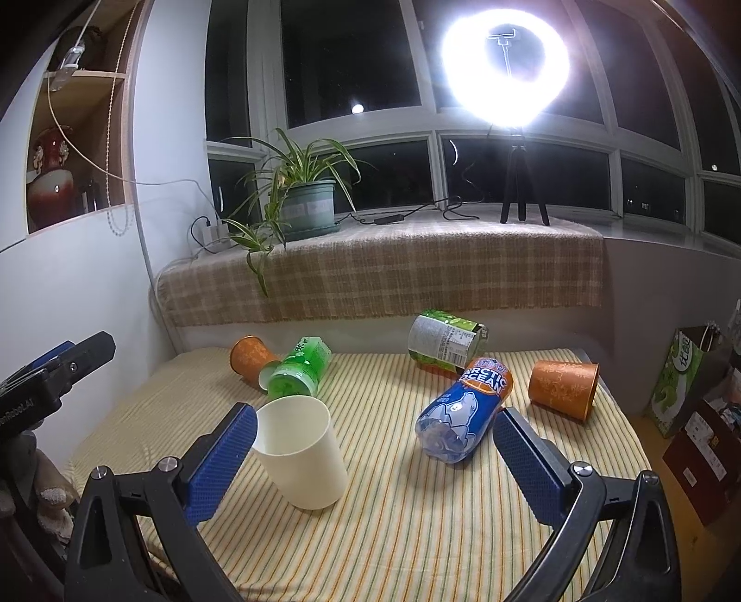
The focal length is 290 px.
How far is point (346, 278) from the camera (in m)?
0.459
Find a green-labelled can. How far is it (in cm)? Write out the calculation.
Pixel: (445, 341)
Edges: (440, 369), (453, 315)
Size in pixels = √((453 − 440)² + (369 − 315)²) = 56 px
True size ≈ 7.6 cm
Depth = focal length × true size / size in pixels = 290 × 7.6 / 56 = 39.4 cm
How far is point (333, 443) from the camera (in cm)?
21.9
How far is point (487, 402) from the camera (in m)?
0.270
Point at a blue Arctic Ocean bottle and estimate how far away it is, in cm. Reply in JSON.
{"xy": [463, 412], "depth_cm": 24.9}
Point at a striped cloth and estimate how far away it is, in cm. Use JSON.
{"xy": [417, 523], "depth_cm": 20.4}
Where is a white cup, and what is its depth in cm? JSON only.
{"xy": [301, 452], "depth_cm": 19.0}
